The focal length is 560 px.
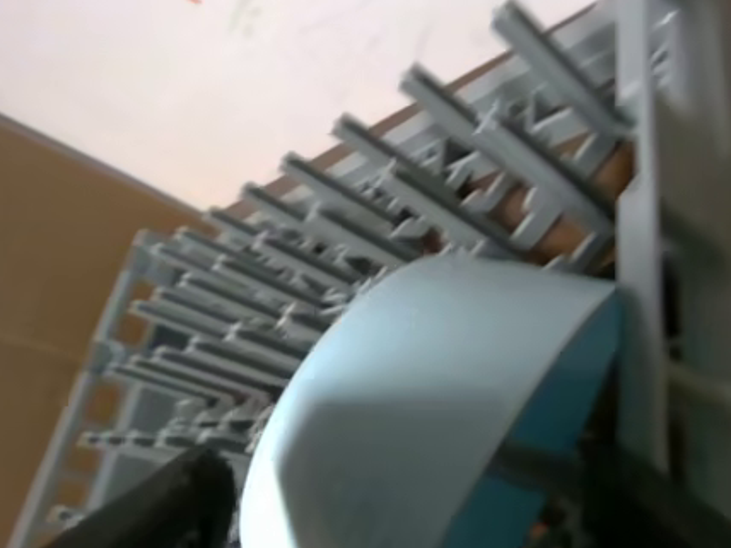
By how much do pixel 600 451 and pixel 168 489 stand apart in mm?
66

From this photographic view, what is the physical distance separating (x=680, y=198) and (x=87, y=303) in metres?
0.646

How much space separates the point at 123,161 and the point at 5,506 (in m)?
0.380

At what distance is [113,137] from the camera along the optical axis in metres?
0.607

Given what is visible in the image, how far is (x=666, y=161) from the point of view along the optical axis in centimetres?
12.8

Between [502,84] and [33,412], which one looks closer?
[502,84]

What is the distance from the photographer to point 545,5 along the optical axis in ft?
1.034

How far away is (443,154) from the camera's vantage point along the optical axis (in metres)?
0.334

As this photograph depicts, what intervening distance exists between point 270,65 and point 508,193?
0.237m

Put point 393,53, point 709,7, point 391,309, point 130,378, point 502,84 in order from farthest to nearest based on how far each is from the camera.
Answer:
point 130,378
point 393,53
point 502,84
point 709,7
point 391,309

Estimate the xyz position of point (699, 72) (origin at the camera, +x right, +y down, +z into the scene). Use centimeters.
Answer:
(10.3, -6.2, 16.5)

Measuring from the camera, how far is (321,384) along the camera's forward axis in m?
0.105

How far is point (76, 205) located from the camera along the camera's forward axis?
0.648 metres

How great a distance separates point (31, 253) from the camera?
61.5cm

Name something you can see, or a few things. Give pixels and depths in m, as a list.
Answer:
- bowl (431, 398): 0.093 m

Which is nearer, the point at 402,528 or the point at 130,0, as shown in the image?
the point at 402,528

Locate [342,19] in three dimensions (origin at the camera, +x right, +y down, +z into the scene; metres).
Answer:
(-0.015, -0.169, 0.370)

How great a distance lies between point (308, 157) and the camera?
0.544 metres
